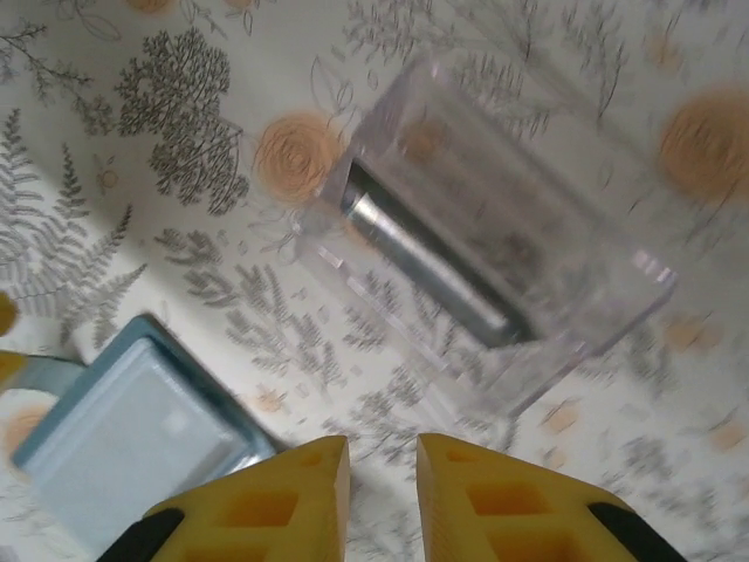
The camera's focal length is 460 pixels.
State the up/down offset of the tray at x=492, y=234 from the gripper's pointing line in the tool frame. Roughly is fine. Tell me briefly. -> Jog 7 millimeters up.
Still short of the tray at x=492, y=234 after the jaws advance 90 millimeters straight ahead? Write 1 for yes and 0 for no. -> 1
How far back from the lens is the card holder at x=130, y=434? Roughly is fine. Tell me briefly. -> The card holder at x=130, y=434 sits about 210 millimeters away.
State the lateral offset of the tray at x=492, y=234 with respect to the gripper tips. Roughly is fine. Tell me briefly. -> 49 millimeters to the right.
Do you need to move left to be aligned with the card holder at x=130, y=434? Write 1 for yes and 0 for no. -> 1
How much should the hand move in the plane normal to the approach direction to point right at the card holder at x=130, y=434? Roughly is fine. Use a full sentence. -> Move the gripper 115 millimeters to the left and 82 millimeters down.
